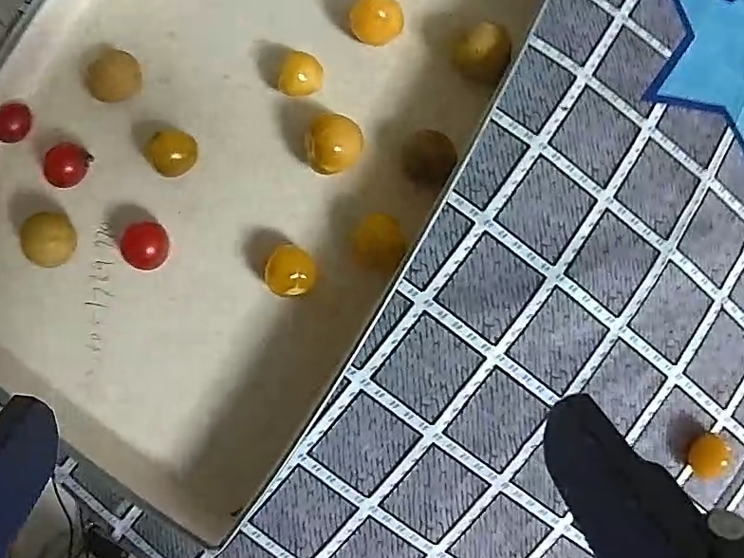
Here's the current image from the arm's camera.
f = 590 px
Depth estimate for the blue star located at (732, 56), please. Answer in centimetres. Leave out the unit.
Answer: 23.2
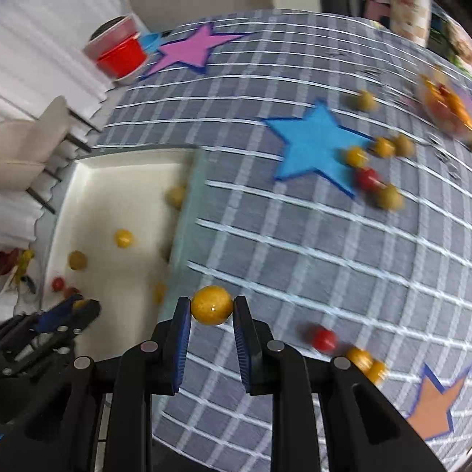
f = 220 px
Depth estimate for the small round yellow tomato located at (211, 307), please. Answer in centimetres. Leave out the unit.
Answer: 11.2
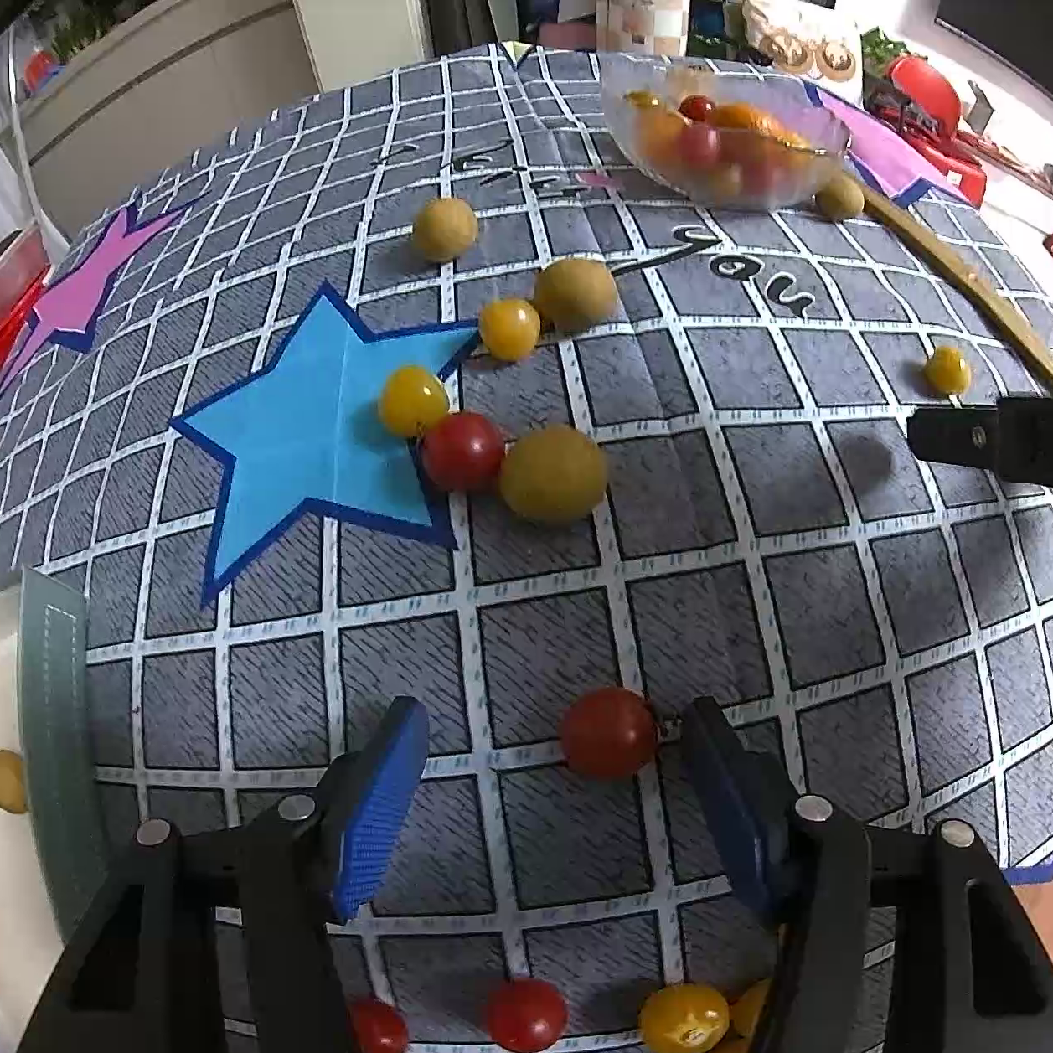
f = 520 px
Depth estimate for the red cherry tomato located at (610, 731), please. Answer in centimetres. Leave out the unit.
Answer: 10.7
